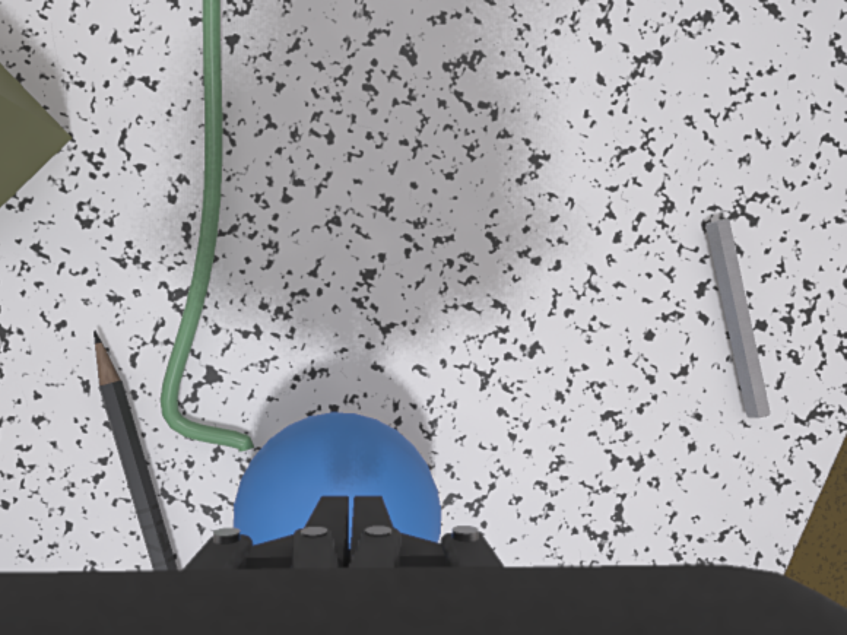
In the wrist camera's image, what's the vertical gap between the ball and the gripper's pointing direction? 0.3 inches up.
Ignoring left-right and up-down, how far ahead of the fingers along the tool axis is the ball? 1.5 inches.
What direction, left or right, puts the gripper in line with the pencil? Left.
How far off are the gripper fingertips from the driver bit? 6.8 inches.
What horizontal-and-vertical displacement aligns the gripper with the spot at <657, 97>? 4.3 inches right, then 5.2 inches up.
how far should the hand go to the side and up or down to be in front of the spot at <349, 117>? 0.1 inches left, then 4.9 inches up.
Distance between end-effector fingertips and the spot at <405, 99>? 6.4 inches.
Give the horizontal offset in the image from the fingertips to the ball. 0.2 inches left.
